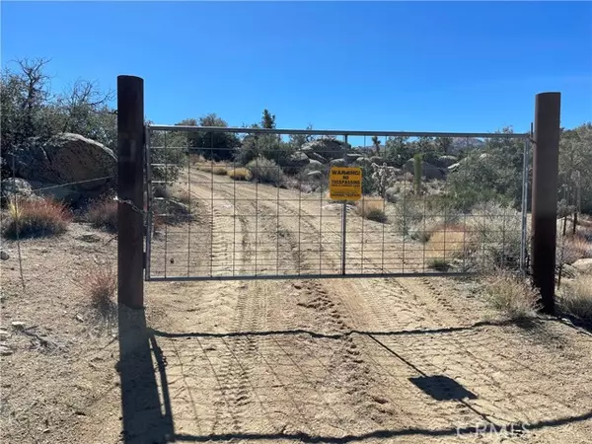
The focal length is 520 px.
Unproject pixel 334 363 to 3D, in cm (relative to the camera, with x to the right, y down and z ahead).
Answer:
(37, 135, 492)

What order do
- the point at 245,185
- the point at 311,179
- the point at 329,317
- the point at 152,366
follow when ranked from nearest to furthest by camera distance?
1. the point at 152,366
2. the point at 329,317
3. the point at 311,179
4. the point at 245,185

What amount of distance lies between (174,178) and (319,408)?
43.3 ft

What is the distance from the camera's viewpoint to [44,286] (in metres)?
6.18

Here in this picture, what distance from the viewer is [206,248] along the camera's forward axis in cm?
1053

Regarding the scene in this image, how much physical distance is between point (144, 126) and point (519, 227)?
7.13m

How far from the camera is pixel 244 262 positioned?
9.14m

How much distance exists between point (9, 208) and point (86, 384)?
21.6 feet

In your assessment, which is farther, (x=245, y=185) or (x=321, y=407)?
(x=245, y=185)

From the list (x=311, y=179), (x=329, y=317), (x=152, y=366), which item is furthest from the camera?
(x=311, y=179)

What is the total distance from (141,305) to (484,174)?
1584 cm

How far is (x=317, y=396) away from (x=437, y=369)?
4.42ft

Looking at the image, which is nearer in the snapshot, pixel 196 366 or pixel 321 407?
pixel 321 407

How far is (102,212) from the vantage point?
10789 millimetres

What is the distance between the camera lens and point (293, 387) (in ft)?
14.4

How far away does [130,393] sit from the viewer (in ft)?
14.1

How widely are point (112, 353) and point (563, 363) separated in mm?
4430

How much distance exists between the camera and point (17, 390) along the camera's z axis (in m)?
4.09

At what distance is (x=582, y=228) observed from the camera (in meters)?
15.2

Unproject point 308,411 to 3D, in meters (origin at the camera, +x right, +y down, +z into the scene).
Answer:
(0.10, 1.46, 3.99)

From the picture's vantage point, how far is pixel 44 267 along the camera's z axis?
22.7ft

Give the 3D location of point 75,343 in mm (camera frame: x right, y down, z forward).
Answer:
(-2145, 1185, 5031)

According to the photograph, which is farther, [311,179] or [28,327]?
[311,179]
